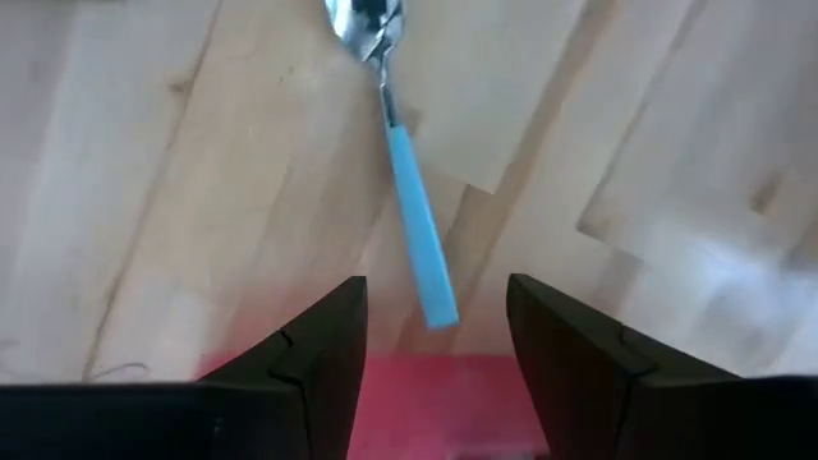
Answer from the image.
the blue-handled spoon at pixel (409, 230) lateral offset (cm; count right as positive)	-1.0
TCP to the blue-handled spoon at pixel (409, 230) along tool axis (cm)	7.3
